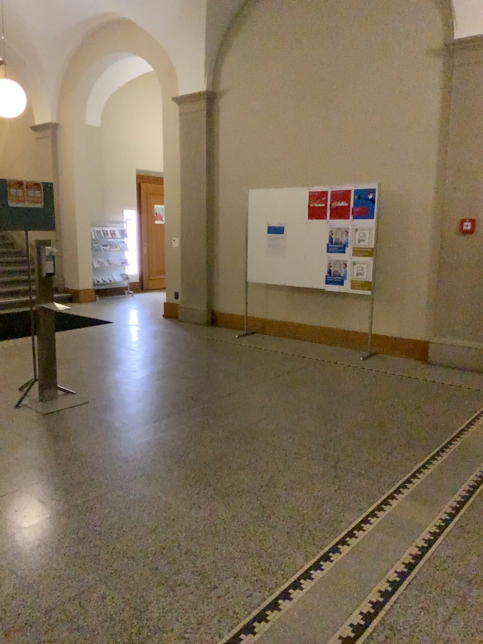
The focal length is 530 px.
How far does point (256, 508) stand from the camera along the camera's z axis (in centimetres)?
280

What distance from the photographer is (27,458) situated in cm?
337

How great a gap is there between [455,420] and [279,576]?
2.36 m

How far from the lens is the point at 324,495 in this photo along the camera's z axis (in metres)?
2.94

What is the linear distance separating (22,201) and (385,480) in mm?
3462

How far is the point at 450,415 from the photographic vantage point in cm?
417

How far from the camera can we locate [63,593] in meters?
2.14

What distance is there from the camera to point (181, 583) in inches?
86.7

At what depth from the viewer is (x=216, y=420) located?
4051 millimetres

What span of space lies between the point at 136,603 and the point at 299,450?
5.49ft

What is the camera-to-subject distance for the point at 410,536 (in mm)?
2562

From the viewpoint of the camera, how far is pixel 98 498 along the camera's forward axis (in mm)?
2877

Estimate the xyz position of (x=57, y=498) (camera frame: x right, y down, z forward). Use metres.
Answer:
(-0.98, 0.98, 2.87)

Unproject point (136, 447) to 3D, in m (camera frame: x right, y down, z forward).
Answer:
(-0.69, 0.88, 3.53)

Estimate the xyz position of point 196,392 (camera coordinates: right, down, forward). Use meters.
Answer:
(-0.39, 0.68, 4.67)

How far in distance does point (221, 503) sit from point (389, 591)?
3.24 feet

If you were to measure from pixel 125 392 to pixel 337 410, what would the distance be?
181 cm

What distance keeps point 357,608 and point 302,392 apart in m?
2.70
